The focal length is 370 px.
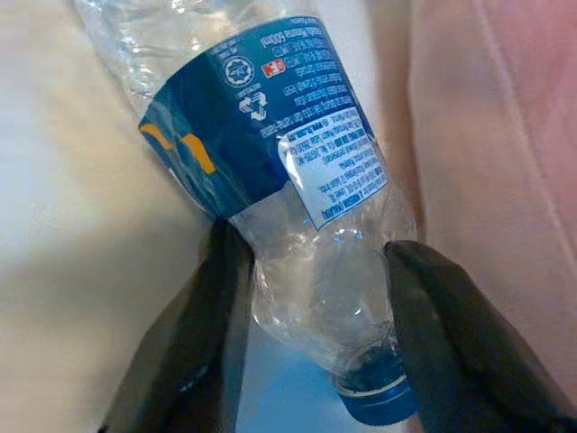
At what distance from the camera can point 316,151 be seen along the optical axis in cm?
8.7

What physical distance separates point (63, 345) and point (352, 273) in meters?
0.073

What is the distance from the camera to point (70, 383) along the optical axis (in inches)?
3.46

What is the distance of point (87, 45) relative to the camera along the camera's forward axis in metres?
0.098

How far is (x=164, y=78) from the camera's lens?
0.308ft

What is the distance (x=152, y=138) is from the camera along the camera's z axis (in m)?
0.097

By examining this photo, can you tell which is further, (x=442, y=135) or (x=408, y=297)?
(x=442, y=135)

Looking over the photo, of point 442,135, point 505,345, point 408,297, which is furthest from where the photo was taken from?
point 442,135

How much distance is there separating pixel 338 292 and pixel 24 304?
7.7 cm

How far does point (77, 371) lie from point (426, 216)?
113 mm

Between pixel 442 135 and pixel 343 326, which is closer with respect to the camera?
pixel 343 326

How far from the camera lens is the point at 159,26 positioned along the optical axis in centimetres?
9.0

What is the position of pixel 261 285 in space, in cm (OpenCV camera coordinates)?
(-0.8, 1.8, 9.7)

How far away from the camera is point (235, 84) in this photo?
8.1cm

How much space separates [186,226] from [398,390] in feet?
0.247

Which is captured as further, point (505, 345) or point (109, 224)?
point (109, 224)

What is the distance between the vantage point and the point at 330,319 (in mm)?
98

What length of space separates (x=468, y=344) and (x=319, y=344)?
0.047 metres

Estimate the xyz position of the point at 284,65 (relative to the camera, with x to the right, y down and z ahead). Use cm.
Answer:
(-0.2, -3.5, 8.4)

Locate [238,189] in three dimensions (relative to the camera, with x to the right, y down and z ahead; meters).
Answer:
(-0.013, -0.007, 0.088)

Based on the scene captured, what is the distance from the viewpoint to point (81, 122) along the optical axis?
98mm

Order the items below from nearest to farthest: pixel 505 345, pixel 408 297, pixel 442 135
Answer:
pixel 505 345 < pixel 408 297 < pixel 442 135
